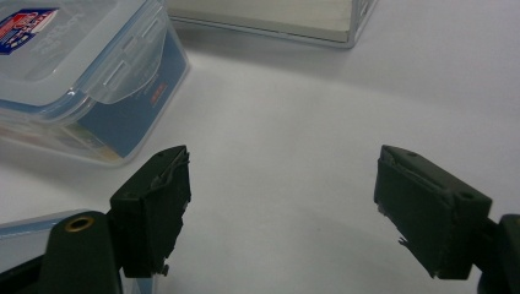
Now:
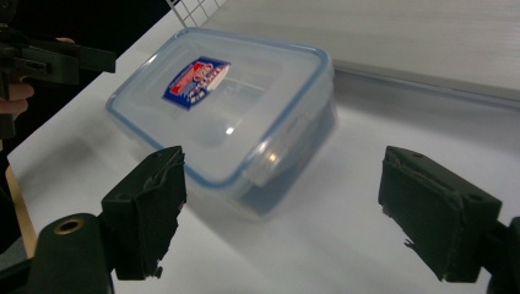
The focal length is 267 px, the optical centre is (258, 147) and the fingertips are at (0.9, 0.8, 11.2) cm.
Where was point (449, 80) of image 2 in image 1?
[283, 25]
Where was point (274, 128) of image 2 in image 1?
[108, 48]
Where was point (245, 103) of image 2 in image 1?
[78, 36]
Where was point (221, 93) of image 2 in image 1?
[49, 33]
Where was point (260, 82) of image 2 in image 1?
[93, 16]
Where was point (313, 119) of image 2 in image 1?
[153, 43]
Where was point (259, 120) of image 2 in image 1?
[92, 46]
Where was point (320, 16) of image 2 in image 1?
out of view
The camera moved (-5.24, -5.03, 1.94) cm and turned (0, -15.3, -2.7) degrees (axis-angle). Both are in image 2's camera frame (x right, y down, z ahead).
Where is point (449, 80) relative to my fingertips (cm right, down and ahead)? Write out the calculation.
In image 1: (283, 25)
Lens distortion: small
With the camera's turn undone = (283, 25) rotated by (0, 15.3, 2.7) degrees = (365, 20)
Parallax in x = 365 - 449 = -84 px
Pixels from centre = 365 - 258 = 107 px
Depth = (focal length * move right - pixels from centre * move ahead) / parallax = (267 * (-5.24) - 107 * 1.94) / (-84) = (-1399.08 - 207.58) / (-84) = -1606.66 / (-84) = 19.1 cm
Right of the camera ≈ 13.8 cm
Down from the camera ≈ -4.9 cm
Offset = (right, down, depth) - fingertips = (13.8, -4.9, 19.1) - (0.9, 0.8, 11.2) = (12.9, -5.7, 7.9) cm
Would the fingertips close on that exact spot? no
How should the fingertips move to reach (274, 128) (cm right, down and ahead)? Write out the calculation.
In image 1: (108, 48)
Lens distortion: small
With the camera's turn undone = (108, 48) rotated by (0, 15.3, 2.7) degrees = (195, 53)
Parallax in x = 195 - 274 = -79 px
Pixels from centre = 195 - 258 = -63 px
Depth = (focal length * move right - pixels from centre * move ahead) / parallax = (267 * (-5.24) - (-63) * 1.94) / (-79) = (-1399.08 - (-122.22)) / (-79) = -1276.86 / (-79) = 16.2 cm
Right of the camera = (x - centre x) * depth / focal length = (274 - 258) * 16.2 / 267 = 1.0 cm
Down from the camera = (y - centre y) * depth / focal length = (128 - 147) * 16.2 / 267 = -1.2 cm
Offset = (right, down, depth) - fingertips = (1.0, -1.2, 16.2) - (0.9, 0.8, 11.2) = (0.1, -2.0, 5.0) cm
Would the fingertips close on that exact spot? no
